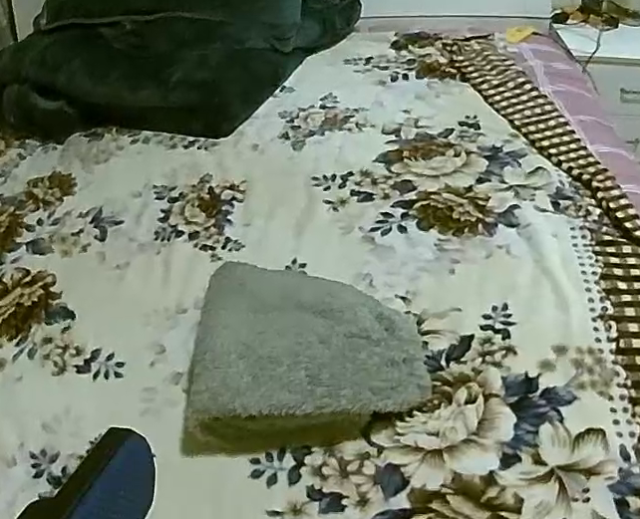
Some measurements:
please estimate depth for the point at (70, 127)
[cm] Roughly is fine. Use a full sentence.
The estimated depth of the point at (70, 127) from the camera is 127 centimetres.
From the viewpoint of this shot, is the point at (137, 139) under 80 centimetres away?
No
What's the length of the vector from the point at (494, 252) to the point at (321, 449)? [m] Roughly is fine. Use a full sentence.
The estimated distance from the point at (321, 449) to the point at (494, 252) is 0.41 metres.
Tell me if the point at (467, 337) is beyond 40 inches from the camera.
No
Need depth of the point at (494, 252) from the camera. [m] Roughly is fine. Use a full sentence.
From the lens, the point at (494, 252) is about 0.92 metres away.
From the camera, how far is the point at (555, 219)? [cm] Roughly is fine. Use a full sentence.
In camera coordinates, the point at (555, 219) has a depth of 95 centimetres.
